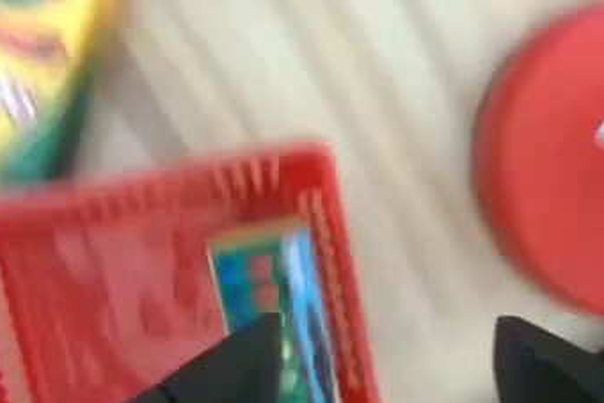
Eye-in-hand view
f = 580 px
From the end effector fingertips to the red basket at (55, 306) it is 19.2 centimeters.
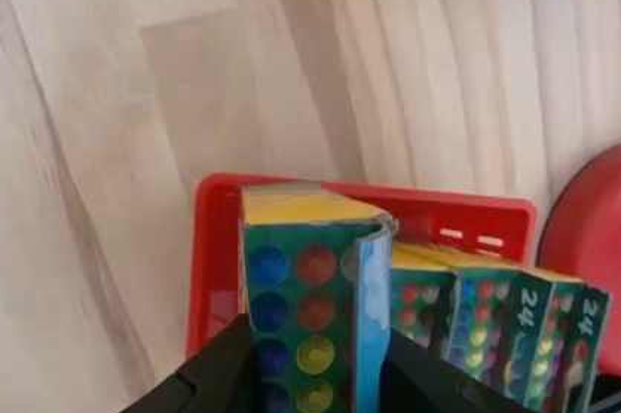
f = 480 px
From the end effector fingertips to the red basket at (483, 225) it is 14.0 centimeters.
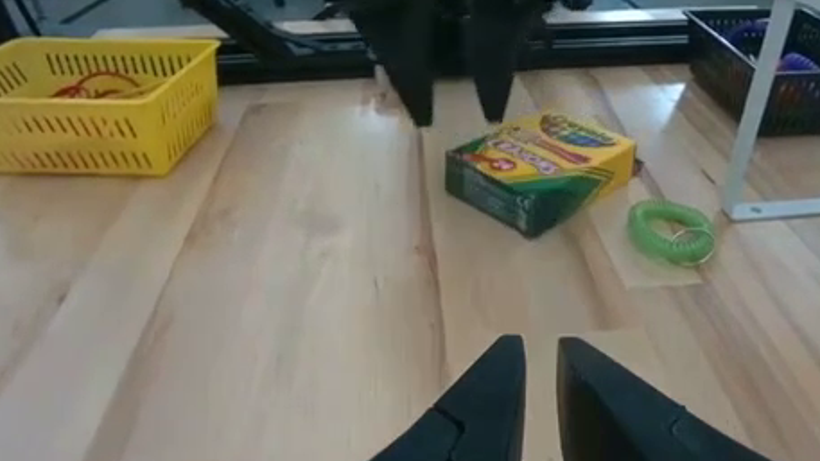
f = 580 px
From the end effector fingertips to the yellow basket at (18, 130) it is 39.8 centimeters.
